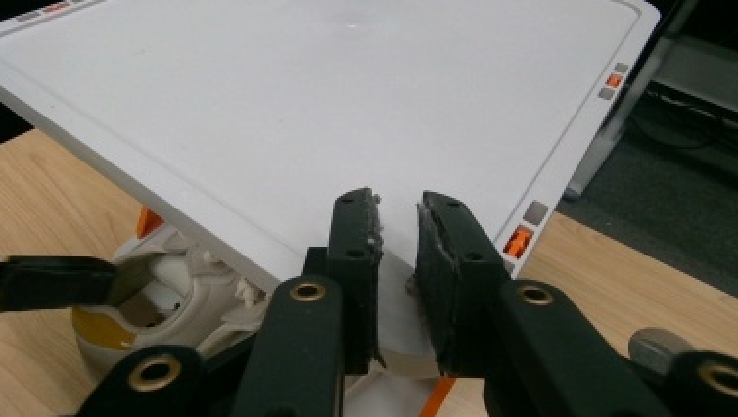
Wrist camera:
<question>Depth to the box lid at (x=320, y=106), please. Measure in centimetres. Return JSON.</question>
<answer>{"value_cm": 16.9}</answer>
<question>Depth to the surface at (x=73, y=273), please. Measure in centimetres. Return JSON.</question>
<answer>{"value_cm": 17.8}</answer>
<question>Depth to the surface at (x=369, y=34), please. Measure in centimetres. Return JSON.</question>
<answer>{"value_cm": 21.0}</answer>
<question>Depth to the surface at (x=572, y=230), please. Measure in centimetres. Return JSON.</question>
<answer>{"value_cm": 35.6}</answer>
<question>Depth to the surface at (x=108, y=47), please. Measure in centimetres. Return JSON.</question>
<answer>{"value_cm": 18.9}</answer>
<question>Depth to the surface at (x=693, y=126), please. Measure in centimetres. Return JSON.</question>
<answer>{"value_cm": 164.6}</answer>
<question>Report the depth value at the surface at (x=633, y=134). Measure in centimetres. Return JSON.</question>
<answer>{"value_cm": 159.2}</answer>
